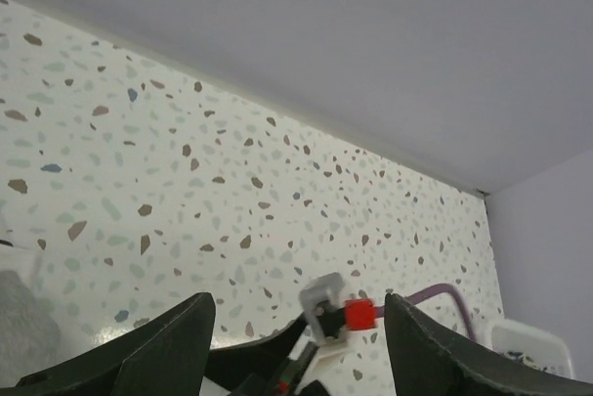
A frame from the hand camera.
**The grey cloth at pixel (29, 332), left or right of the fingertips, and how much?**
Left: 281 millimetres

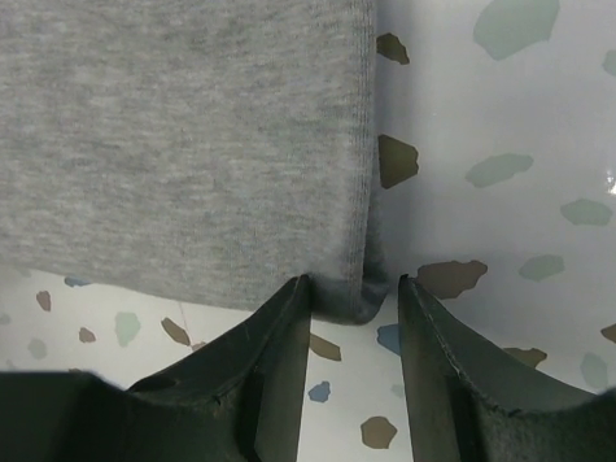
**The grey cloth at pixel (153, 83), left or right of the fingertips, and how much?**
Left: 57 millimetres

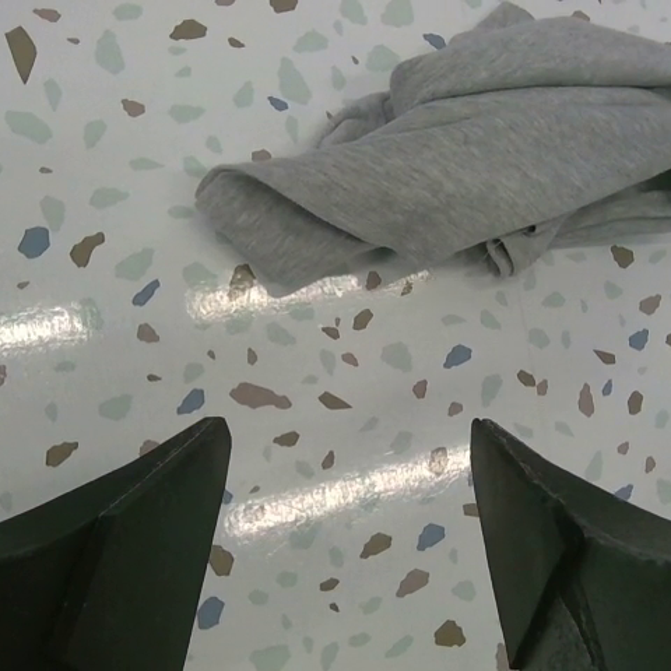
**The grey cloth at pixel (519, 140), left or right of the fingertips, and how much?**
Right: 78 millimetres

